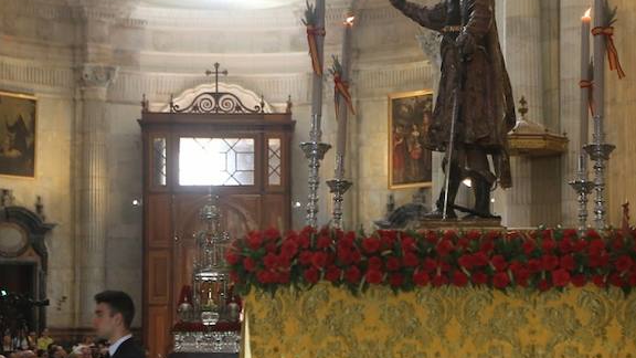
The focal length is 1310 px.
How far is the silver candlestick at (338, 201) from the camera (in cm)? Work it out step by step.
Endpoints: (343, 178), (332, 227)
Physical size: about 26.5 cm
Size in the image = sqrt((343 - 332)^2 + (227 - 178)^2) = 50 px
Depth = focal length * physical size / size in the image = 1310 * 26.5 / 50 = 694.3 cm
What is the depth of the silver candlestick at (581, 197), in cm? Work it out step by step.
Endpoints: (576, 176), (587, 227)
Physical size: about 34.9 cm
Size in the image = sqrt((587 - 576)^2 + (227 - 176)^2) = 52 px
Depth = focal length * physical size / size in the image = 1310 * 34.9 / 52 = 879.2 cm
